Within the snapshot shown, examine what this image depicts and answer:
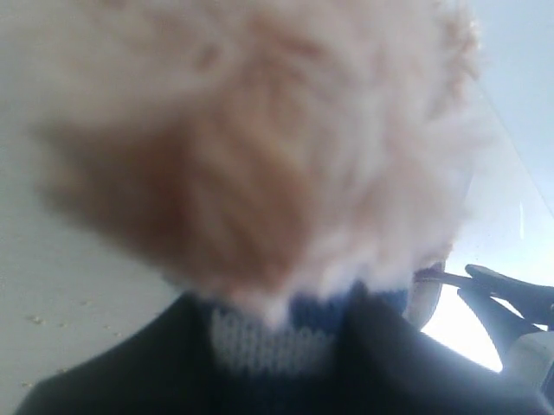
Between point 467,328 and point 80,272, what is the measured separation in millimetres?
517

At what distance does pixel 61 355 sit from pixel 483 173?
0.714 metres

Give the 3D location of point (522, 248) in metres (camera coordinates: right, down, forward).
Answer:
(0.504, 0.124, 0.878)

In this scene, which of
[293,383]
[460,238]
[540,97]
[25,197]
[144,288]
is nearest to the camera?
[293,383]

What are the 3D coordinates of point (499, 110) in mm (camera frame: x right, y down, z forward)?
(425, -148, 817)

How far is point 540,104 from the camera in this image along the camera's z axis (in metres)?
0.787

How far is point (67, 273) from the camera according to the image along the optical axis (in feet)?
0.591

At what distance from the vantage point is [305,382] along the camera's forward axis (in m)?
0.095

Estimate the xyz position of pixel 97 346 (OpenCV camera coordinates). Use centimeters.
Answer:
(-7.7, 6.8, 18.5)

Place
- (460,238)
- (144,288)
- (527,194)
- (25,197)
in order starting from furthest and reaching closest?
(527,194) > (460,238) > (144,288) > (25,197)

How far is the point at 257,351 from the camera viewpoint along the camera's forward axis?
0.309 ft

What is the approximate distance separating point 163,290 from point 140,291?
0.51 inches

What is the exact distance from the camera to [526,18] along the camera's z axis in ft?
1.939

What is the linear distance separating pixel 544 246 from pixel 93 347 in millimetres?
1179

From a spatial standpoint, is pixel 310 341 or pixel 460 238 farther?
pixel 460 238

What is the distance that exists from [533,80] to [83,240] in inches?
30.31

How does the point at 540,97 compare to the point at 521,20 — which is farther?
the point at 540,97

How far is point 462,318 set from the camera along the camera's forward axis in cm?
54.5

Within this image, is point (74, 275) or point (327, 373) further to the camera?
point (74, 275)

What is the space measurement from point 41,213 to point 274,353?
0.128 m

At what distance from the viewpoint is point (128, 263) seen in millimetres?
201

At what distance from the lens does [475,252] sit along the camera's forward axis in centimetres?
63.0

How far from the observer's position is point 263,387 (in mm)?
93
